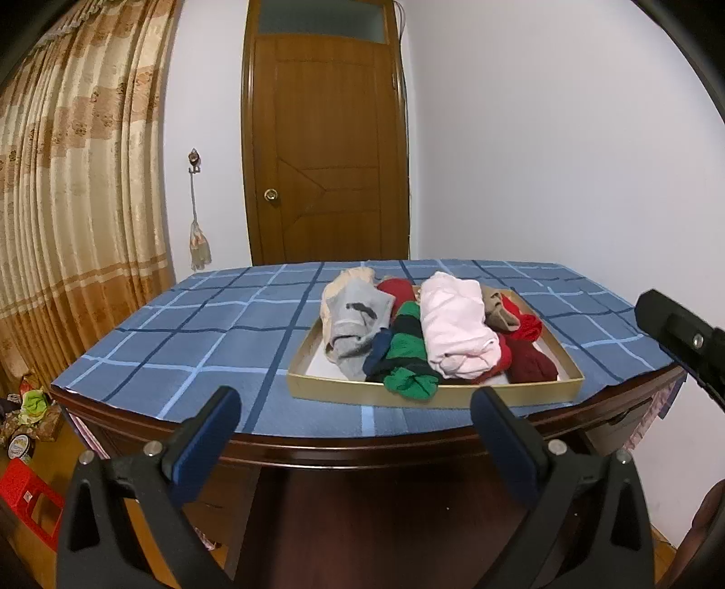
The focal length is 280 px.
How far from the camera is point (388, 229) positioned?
152.9 centimetres

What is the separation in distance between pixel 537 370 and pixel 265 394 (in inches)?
10.69

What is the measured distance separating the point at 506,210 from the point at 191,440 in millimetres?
1158

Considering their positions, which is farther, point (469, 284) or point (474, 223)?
point (474, 223)

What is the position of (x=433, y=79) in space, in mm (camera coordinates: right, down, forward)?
(422, -1239, 1057)

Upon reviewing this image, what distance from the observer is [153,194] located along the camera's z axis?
3.148 feet

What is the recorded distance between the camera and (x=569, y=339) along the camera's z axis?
32.1 cm

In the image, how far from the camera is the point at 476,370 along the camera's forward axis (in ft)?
0.708

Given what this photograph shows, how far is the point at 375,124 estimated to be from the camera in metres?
1.269

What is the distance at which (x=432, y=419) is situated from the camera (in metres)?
0.226

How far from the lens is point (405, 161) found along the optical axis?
4.610 ft

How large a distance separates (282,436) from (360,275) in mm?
241

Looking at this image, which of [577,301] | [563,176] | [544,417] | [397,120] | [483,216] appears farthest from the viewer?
[397,120]

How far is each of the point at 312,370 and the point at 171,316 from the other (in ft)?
1.139

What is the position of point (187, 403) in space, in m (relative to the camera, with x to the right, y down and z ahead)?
(-0.179, 0.099, 0.245)

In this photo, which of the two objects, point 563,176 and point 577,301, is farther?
point 563,176

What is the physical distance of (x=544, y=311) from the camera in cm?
41.0
